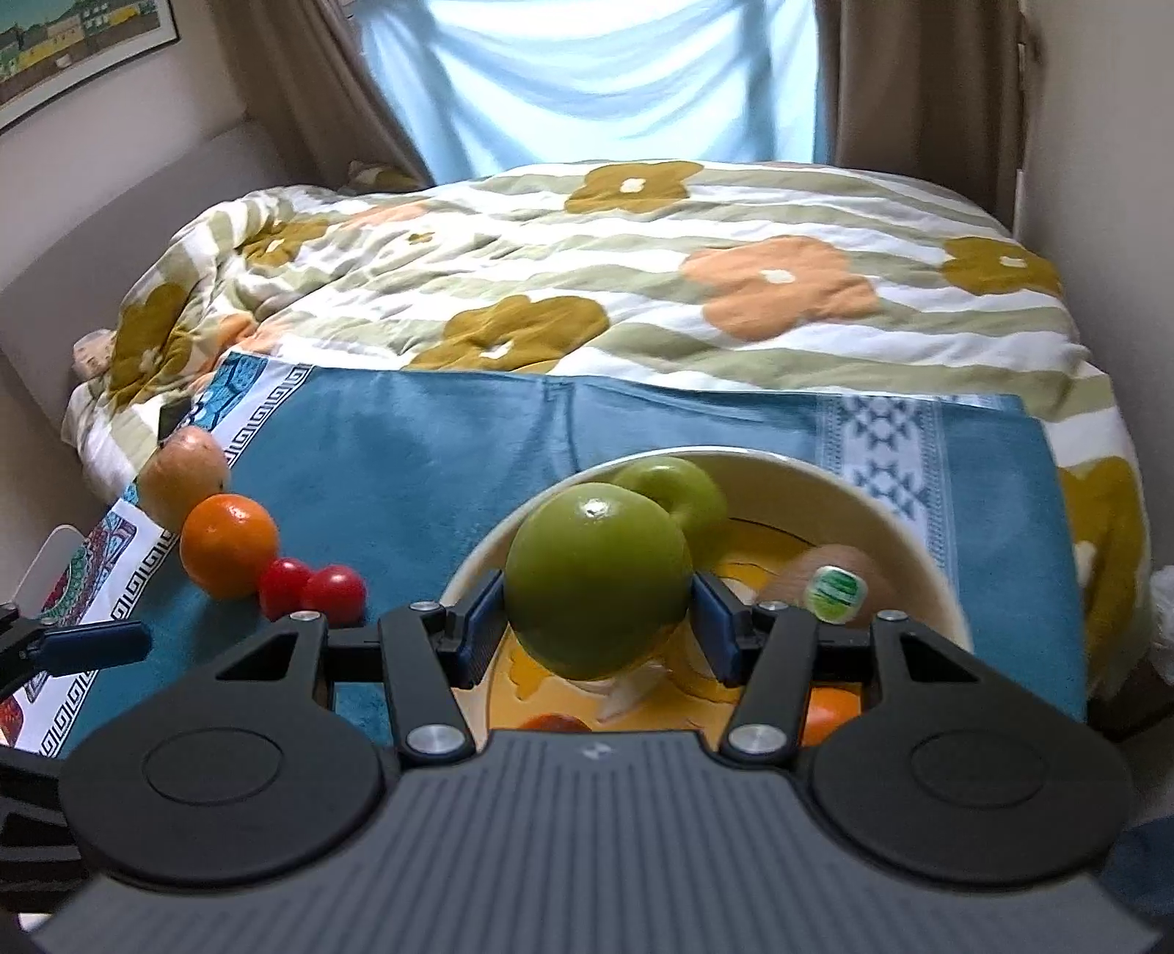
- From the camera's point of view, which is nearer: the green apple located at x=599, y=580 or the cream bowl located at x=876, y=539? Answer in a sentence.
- The green apple is nearer.
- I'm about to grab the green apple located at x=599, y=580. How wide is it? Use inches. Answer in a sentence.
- I'd put it at 1.9 inches.
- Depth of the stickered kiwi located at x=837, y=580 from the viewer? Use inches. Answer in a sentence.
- Its depth is about 6.9 inches.
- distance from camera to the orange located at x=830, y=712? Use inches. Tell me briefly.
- Roughly 5.0 inches from the viewpoint.
